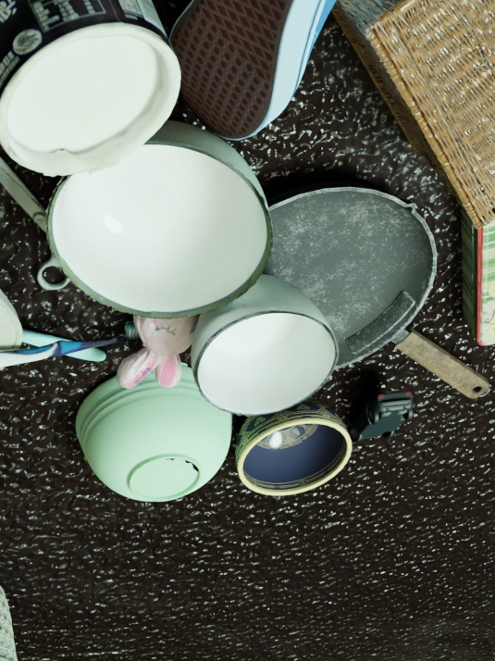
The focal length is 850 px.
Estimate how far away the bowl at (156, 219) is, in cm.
60.0
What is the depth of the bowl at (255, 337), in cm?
67.7
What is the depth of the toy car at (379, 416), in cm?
85.0
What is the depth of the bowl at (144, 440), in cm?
79.0
